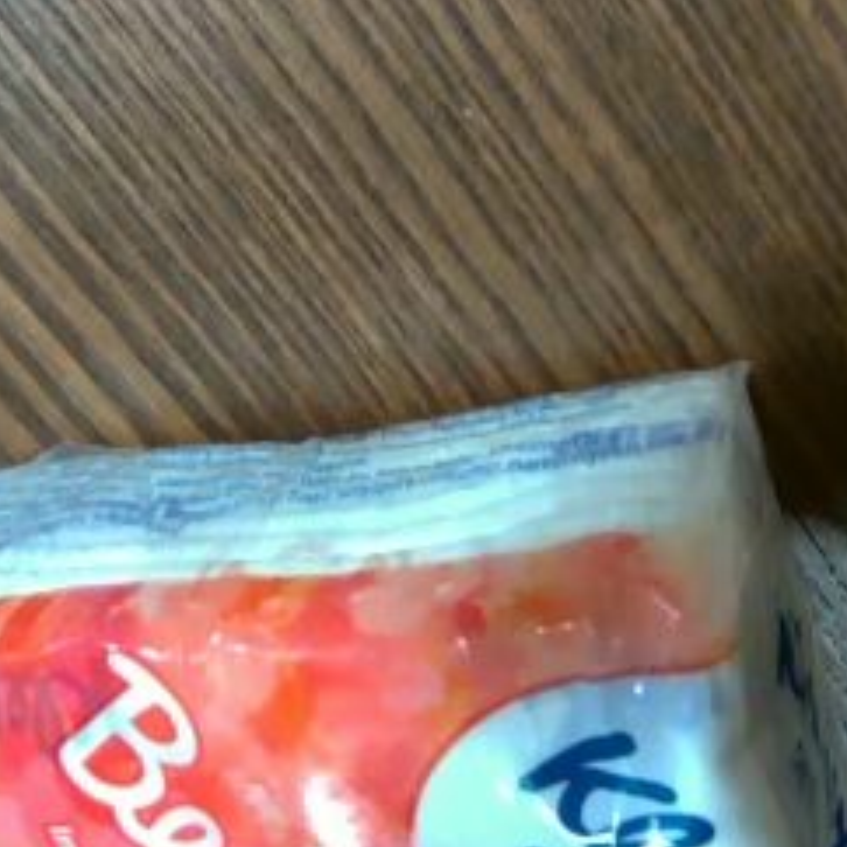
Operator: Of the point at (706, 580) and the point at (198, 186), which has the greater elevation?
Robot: The point at (706, 580).
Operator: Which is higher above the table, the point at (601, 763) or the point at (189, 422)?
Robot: The point at (601, 763).
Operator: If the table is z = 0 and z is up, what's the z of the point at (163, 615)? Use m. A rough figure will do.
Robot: Roughly 0.03 meters.
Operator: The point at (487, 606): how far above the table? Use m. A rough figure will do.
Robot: Roughly 0.03 meters.
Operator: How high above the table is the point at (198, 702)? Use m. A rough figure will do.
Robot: Roughly 0.03 meters.
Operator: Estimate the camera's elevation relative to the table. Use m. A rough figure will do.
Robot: Roughly 0.08 meters.
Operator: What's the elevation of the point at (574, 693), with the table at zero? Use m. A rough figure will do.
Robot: Roughly 0.03 meters.
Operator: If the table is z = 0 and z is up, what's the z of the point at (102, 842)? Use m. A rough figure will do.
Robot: Roughly 0.03 meters.
